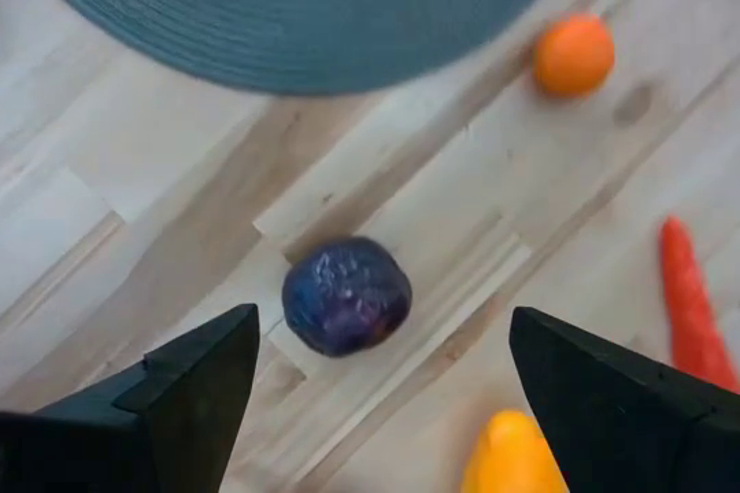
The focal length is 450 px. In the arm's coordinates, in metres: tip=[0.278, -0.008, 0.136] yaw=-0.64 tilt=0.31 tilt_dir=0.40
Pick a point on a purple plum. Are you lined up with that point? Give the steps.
Purple plum: pixel (347, 296)
Spot straight below the gripper: (340, 273)
Gap right in the image ≈ 0.003 m
Gap up in the image ≈ -0.010 m
Image right, in the arm's axes = (cos(yaw), sin(yaw)) = (cos(-0.64), sin(-0.64)) = (0.802, -0.597)
Image up, in the arm's axes = (-sin(yaw), cos(yaw)) = (0.597, 0.802)
Move = gap right · image right + gap up · image up = 0.003 · (0.802, -0.597) + (-0.010) · (0.597, 0.802) = (-0.004, -0.010) m
Goal = tip + move = (0.278, -0.008) + (-0.004, -0.010) = (0.274, -0.018) m
Distance to move = √((-0.004)² + (-0.010)²) = 0.011 m
Lined up (within 0.02 m)? 0.011 < 0.02, so yes
